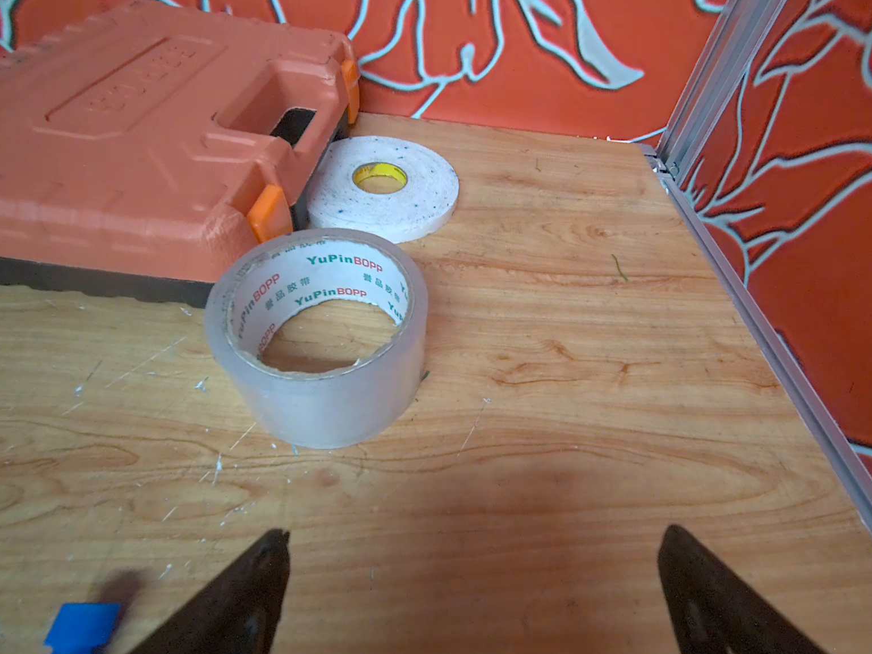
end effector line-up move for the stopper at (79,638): Left: 12.7 centimetres, down: 4.8 centimetres
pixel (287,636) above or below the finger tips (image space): Below
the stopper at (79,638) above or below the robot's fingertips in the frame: Below
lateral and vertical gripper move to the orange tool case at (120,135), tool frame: Left: 20.0 centimetres, up: 8.4 centimetres
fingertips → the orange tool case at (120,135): 27.5 centimetres
